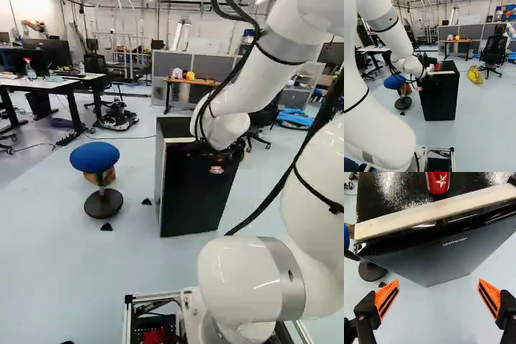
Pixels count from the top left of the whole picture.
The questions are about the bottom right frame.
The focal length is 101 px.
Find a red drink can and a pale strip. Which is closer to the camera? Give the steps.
Red drink can: at (437, 176), depth: about 22.0 cm
Pale strip: at (442, 209), depth: about 24.2 cm
Depths: 22.0 < 24.2
Answer: red drink can
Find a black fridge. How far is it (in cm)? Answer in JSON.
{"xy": [429, 256], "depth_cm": 32.9}
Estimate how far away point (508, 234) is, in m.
0.34
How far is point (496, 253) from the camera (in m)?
1.04
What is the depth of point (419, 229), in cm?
23.5
